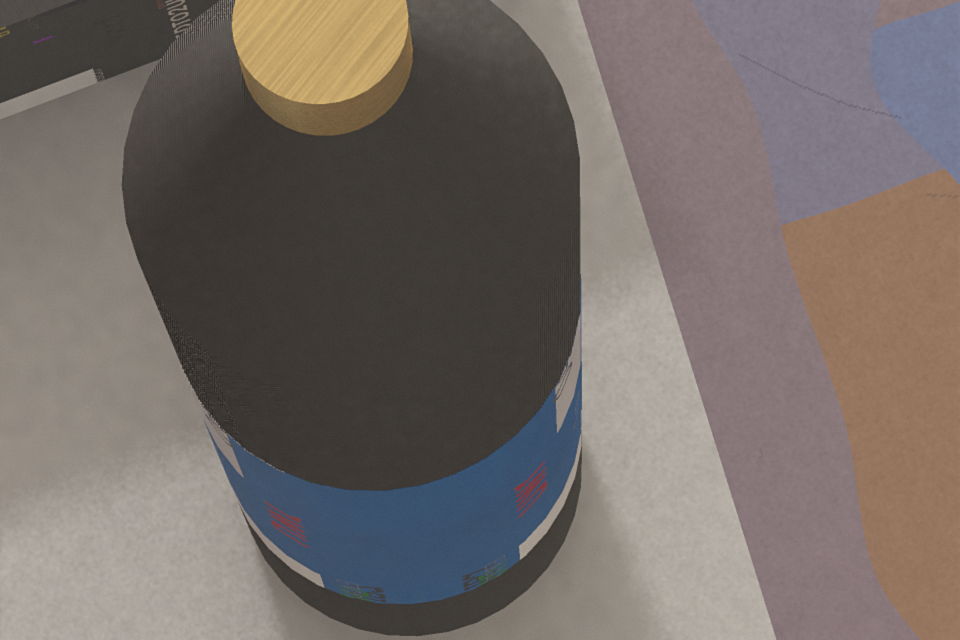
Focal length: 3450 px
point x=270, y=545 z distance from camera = 83 cm
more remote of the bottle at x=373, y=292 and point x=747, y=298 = point x=747, y=298
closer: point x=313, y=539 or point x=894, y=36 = point x=313, y=539
